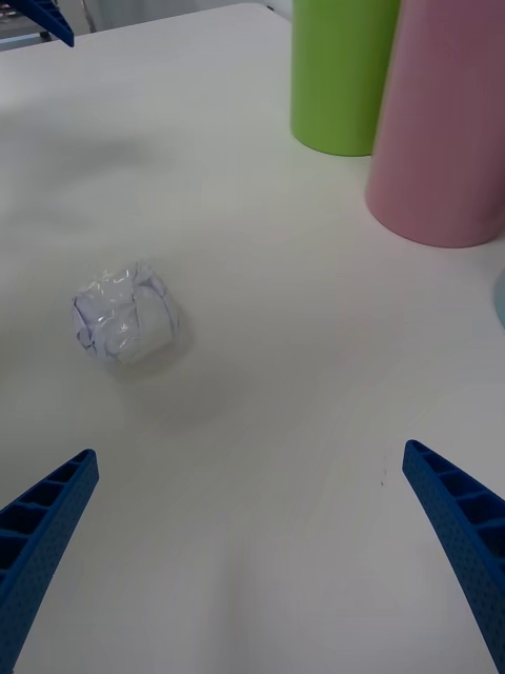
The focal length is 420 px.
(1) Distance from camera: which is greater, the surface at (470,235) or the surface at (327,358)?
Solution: That would be the surface at (470,235).
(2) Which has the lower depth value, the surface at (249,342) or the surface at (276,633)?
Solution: the surface at (276,633)
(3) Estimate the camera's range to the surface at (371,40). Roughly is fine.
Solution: 40 cm.
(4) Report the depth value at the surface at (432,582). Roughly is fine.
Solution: The surface at (432,582) sits about 24 cm away.
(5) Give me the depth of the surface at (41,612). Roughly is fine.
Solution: Around 24 cm.
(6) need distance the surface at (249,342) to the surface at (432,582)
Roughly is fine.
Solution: Straight line: 20 cm.
